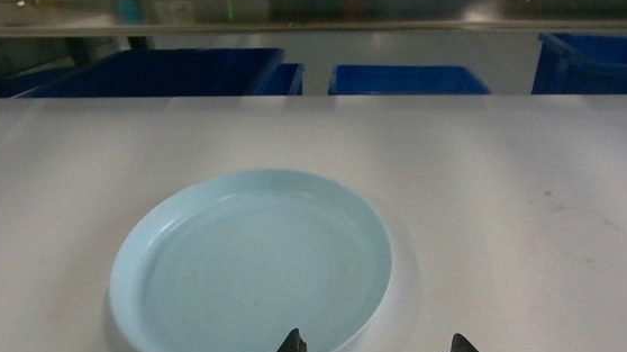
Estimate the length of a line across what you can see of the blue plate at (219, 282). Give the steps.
Actual span: about 18.2 cm
Edge pixels: (114, 315), (386, 232)
Span in pixels = sqrt((386 - 114)^2 + (315 - 232)^2) = 284 px
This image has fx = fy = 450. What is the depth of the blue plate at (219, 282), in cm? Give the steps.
Depth = focal length * actual span / span in pixels = 450 * 18.2 / 284 = 28.8 cm
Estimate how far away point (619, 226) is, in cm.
34.6
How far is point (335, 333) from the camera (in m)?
0.273
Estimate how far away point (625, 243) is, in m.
0.333
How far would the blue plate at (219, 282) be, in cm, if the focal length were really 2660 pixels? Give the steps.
Depth = focal length * actual span / span in pixels = 2660 * 18.2 / 284 = 170.5 cm
